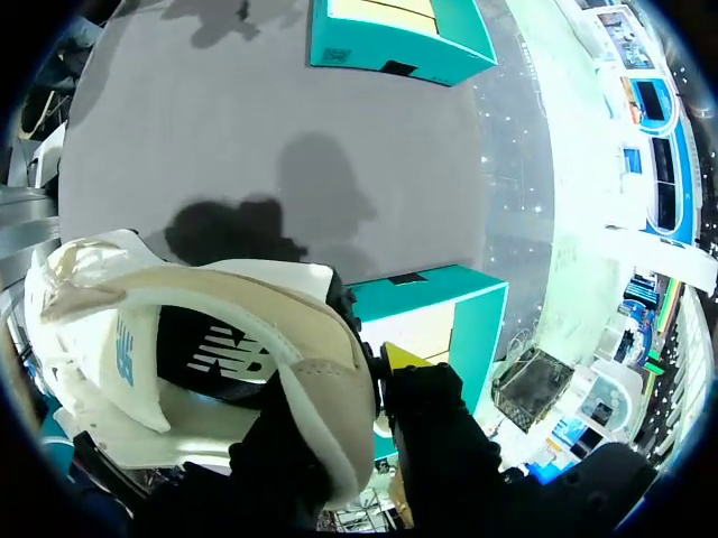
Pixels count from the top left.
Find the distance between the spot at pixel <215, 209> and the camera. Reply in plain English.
The spot at pixel <215, 209> has a depth from the camera of 31.8 cm.
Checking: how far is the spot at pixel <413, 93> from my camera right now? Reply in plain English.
The picture puts the spot at pixel <413, 93> at a depth of 37.4 cm.
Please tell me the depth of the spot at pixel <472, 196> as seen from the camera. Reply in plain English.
In camera coordinates, the spot at pixel <472, 196> has a depth of 46.5 cm.
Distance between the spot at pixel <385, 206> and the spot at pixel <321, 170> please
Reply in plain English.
The Euclidean distance from the spot at pixel <385, 206> to the spot at pixel <321, 170> measures 12.6 cm.
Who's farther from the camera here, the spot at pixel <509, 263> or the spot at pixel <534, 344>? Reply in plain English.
Of the spot at pixel <509, 263> and the spot at pixel <534, 344>, the more distant from the viewpoint is the spot at pixel <534, 344>.
